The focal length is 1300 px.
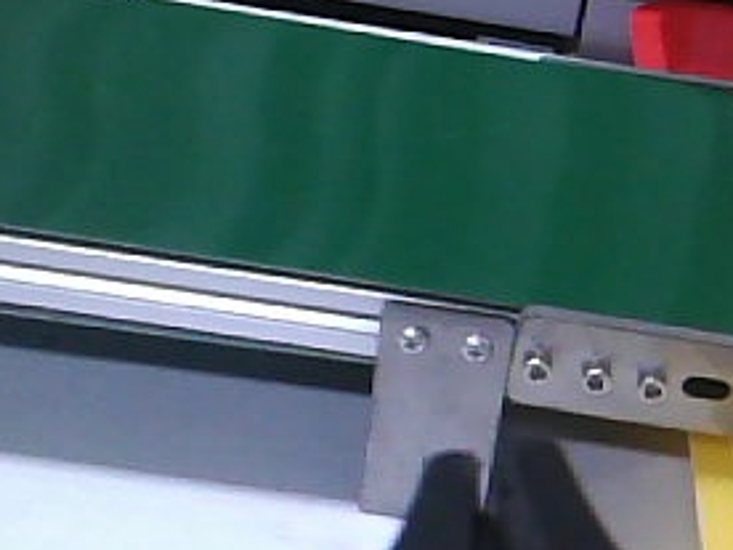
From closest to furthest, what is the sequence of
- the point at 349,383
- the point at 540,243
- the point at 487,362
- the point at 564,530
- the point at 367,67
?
the point at 564,530 → the point at 487,362 → the point at 540,243 → the point at 349,383 → the point at 367,67

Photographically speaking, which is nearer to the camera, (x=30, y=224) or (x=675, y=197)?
(x=30, y=224)

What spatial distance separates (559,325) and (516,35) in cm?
34.9

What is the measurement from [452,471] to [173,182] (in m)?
0.256

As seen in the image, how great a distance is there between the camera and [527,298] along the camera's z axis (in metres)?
0.322

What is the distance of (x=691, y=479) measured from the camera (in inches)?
14.42

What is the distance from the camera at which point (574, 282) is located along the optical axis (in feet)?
1.084

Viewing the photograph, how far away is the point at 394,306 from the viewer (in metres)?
0.320

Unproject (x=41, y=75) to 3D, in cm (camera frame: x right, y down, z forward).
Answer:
(-9.6, -6.0, 39.8)

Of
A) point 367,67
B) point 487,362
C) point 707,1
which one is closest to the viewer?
point 487,362

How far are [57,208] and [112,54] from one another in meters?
0.094

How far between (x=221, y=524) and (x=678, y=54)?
0.361 meters

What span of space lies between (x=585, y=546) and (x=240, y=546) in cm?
25.8

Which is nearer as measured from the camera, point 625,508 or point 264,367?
point 625,508

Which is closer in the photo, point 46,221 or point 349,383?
point 46,221

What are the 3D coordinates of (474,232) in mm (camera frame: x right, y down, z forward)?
(29, -11, 346)

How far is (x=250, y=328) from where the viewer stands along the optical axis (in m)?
0.330

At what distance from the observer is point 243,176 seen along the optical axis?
14.15 inches

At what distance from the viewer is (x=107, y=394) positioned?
0.387 meters

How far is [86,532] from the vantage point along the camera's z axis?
1.124ft

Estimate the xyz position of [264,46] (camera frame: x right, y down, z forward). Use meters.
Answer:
(-0.034, -0.075, 0.431)

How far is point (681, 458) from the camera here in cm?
37.6

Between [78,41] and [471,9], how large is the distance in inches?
10.29
